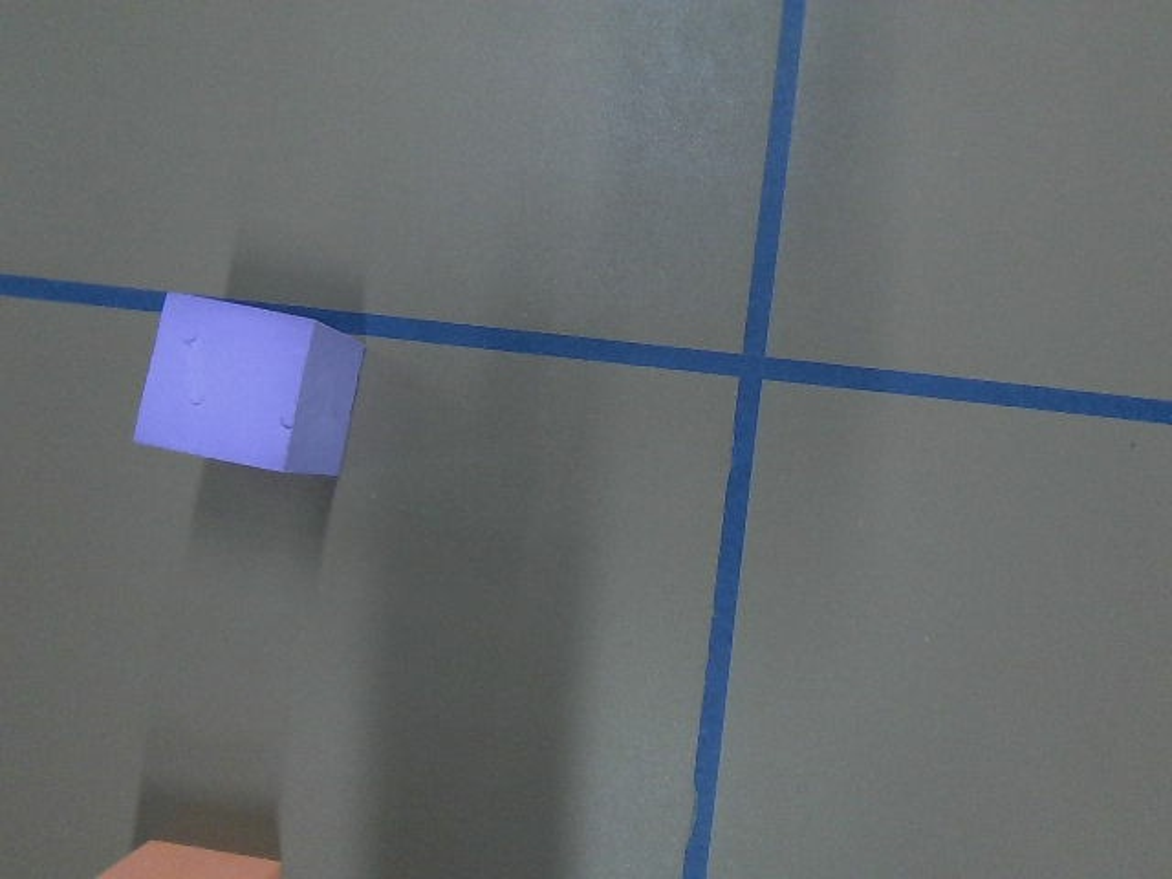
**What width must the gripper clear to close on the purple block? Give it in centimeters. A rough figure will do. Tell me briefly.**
Something like 8cm.

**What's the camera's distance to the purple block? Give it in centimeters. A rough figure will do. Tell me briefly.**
Close to 33cm.

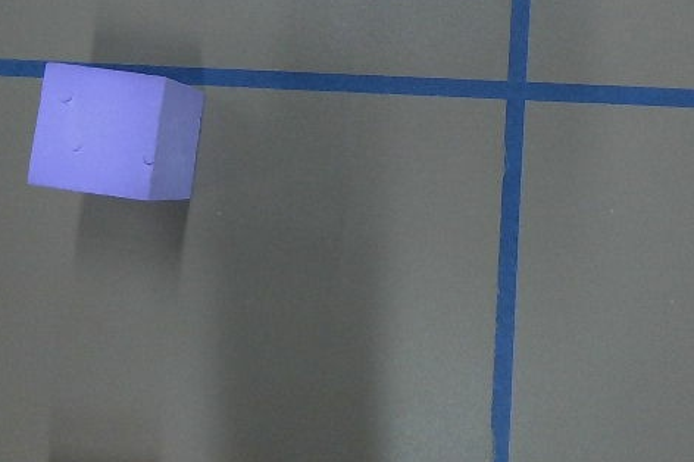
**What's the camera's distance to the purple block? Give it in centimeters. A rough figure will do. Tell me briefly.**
Close to 33cm.

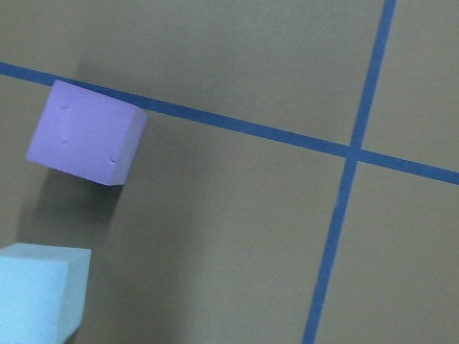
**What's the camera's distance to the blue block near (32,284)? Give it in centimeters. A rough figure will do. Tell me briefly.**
Close to 32cm.

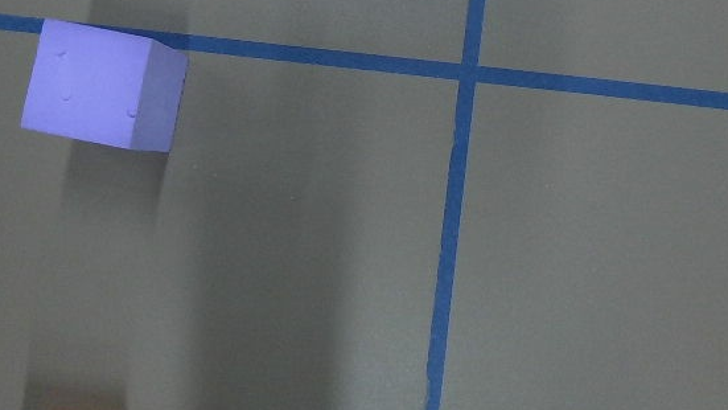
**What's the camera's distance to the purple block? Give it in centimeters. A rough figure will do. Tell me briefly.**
Close to 32cm.

